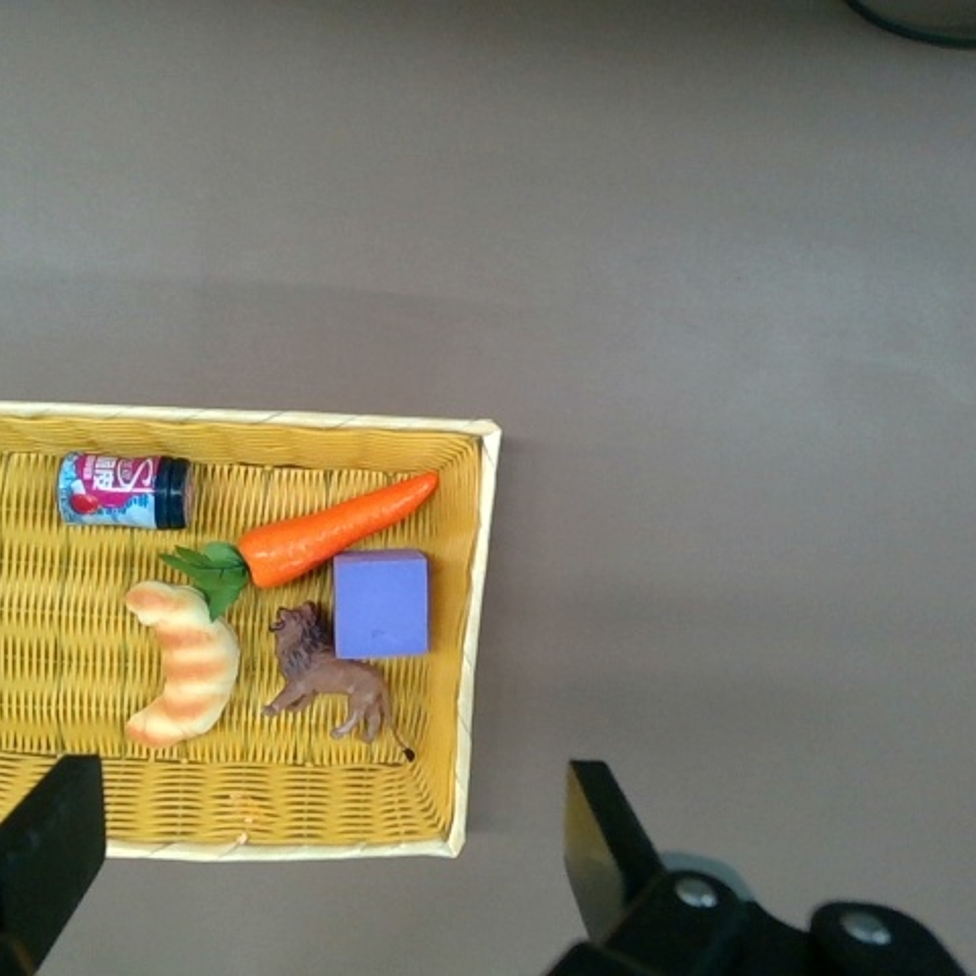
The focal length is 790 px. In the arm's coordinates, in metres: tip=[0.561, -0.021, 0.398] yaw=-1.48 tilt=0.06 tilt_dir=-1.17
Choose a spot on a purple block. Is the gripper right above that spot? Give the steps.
Purple block: pixel (379, 615)
Spot straight below the gripper: (340, 528)
Error right in the picture ~ 0.023 m
Error up in the picture ~ -0.052 m
Picture right, in the arm's axes = (cos(yaw), sin(yaw)) = (cos(-1.48), sin(-1.48)) = (0.091, -0.996)
Picture up, in the arm's axes = (-sin(yaw), cos(yaw)) = (0.996, 0.091)
Move = error right * picture right + error up * picture up = 0.023 * (0.091, -0.996) + (-0.052) * (0.996, 0.091) = (-0.050, -0.028) m
Goal = tip + move = (0.561, -0.021) + (-0.050, -0.028) = (0.511, -0.049) m
Distance to move = sqrt((-0.050)**2 + (-0.028)**2) = 0.057 m
Lined up (within 0.02 m)? 0.057 >= 0.02, so no
